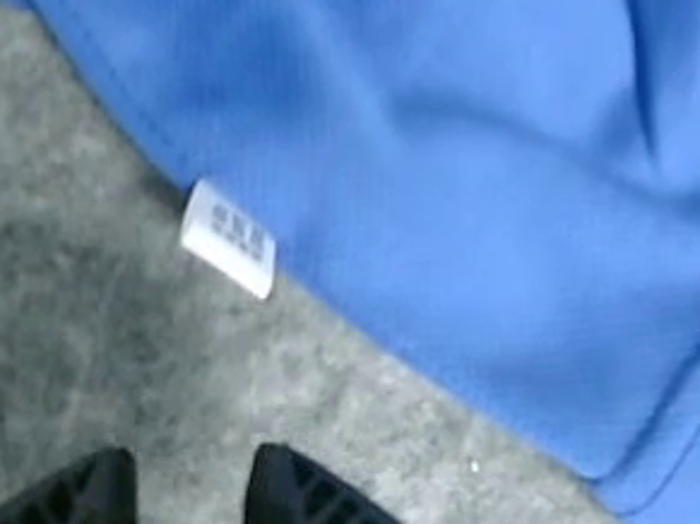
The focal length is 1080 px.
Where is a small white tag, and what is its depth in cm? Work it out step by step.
Location: (229, 239)
Edges: (186, 208), (275, 270)
Apparent span = √((275 - 186)² + (270 - 208)²) = 108 px
Physical span ≈ 1.7 cm
Depth = focal length × physical span / apparent span = 1080 × 1.7 / 108 = 17.0 cm
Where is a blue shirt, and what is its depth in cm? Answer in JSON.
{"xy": [441, 13], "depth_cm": 17.9}
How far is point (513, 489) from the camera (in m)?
0.166
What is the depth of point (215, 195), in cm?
16.7
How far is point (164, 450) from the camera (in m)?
0.161
